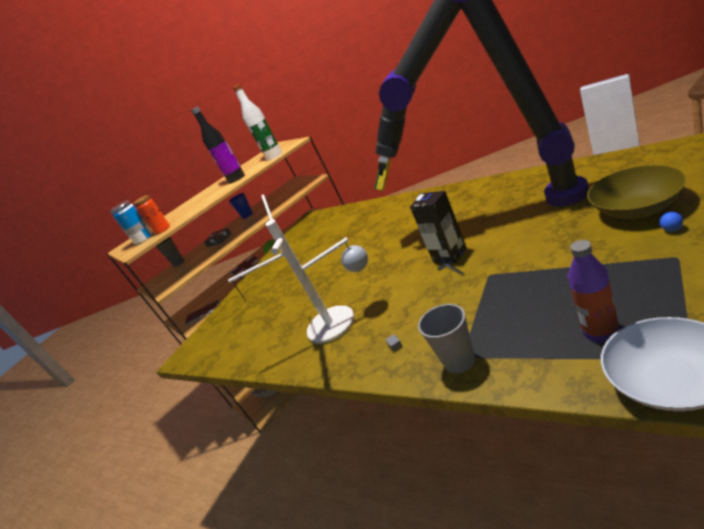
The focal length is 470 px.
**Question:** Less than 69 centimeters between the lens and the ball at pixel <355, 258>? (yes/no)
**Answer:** no

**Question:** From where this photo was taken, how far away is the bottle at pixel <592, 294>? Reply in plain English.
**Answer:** Measured from the camera, the bottle at pixel <592, 294> is 76.9 centimeters away.

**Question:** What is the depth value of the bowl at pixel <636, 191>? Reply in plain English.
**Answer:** The range from the camera to the bowl at pixel <636, 191> is 111.9 centimeters.

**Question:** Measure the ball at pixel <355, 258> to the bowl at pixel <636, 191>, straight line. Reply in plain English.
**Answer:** The ball at pixel <355, 258> and the bowl at pixel <636, 191> are 69.3 centimeters apart.

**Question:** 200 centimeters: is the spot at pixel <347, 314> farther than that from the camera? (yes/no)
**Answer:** no

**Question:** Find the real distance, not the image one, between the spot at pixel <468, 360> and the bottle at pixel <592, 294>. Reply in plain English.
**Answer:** Straight-line distance, the spot at pixel <468, 360> to the bottle at pixel <592, 294>: 25.2 centimeters.

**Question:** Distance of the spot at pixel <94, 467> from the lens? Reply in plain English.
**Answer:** The spot at pixel <94, 467> appears at a camera distance of 226.6 centimeters.

